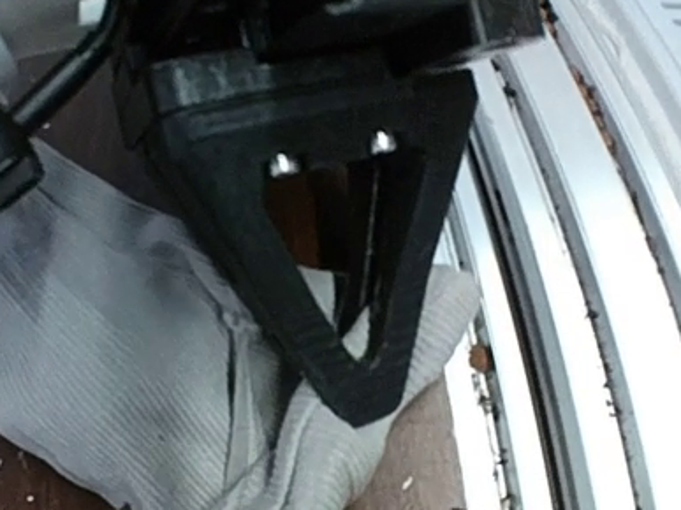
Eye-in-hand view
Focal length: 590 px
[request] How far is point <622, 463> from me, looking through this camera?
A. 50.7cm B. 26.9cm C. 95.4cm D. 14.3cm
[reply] D. 14.3cm
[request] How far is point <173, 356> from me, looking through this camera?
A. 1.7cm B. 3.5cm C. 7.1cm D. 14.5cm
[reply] D. 14.5cm
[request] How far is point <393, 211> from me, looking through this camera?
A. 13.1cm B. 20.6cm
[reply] A. 13.1cm
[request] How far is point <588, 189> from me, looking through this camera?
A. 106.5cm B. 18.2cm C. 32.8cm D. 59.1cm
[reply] B. 18.2cm
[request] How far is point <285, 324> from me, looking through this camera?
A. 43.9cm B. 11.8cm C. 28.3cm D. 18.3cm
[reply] B. 11.8cm
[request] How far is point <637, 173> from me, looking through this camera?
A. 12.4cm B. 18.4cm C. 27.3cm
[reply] B. 18.4cm
